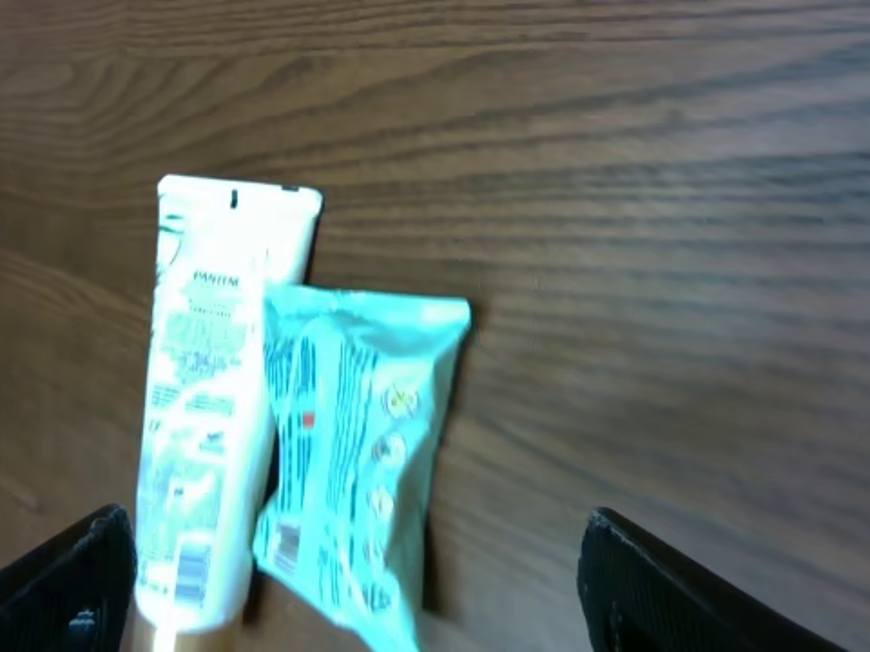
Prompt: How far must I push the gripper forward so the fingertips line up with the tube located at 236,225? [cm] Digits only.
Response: 16.8

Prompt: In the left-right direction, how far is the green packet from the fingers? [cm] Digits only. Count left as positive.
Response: -0.2

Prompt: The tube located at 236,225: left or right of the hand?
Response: left

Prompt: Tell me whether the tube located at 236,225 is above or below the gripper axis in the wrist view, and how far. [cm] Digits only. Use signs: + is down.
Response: -0.6

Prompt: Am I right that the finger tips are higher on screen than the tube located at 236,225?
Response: no

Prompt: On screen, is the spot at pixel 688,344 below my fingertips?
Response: no

